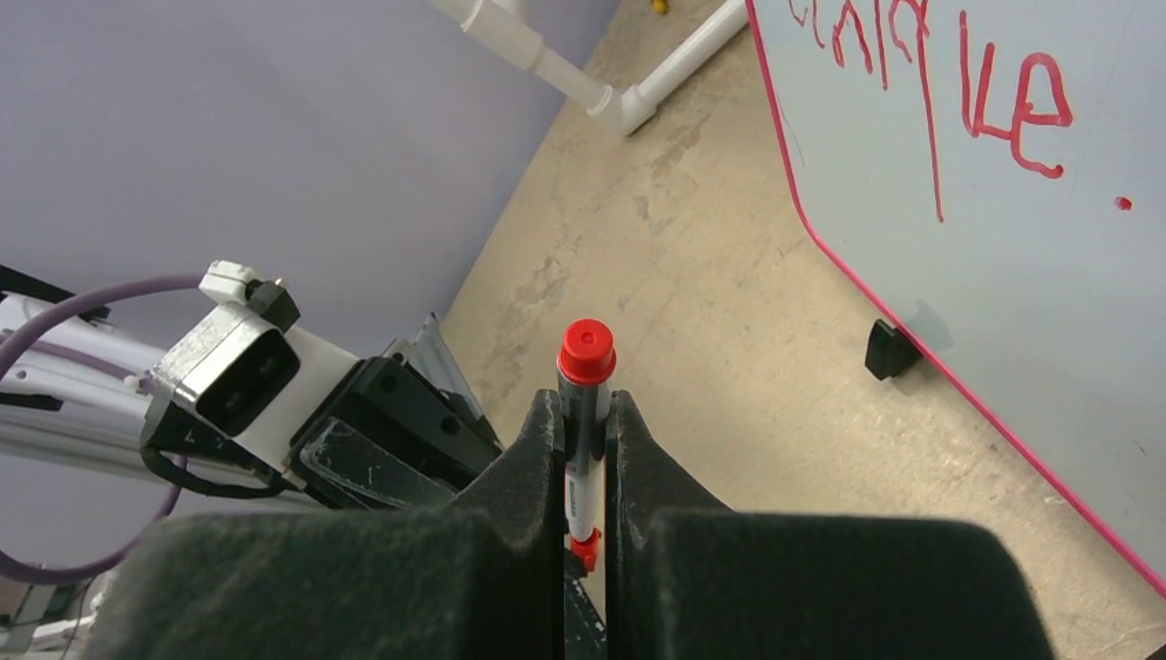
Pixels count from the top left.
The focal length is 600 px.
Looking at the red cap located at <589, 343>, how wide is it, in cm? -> 1.0 centimetres
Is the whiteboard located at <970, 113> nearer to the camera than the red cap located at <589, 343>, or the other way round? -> the red cap
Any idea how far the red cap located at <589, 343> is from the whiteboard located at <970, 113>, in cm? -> 13.5 centimetres
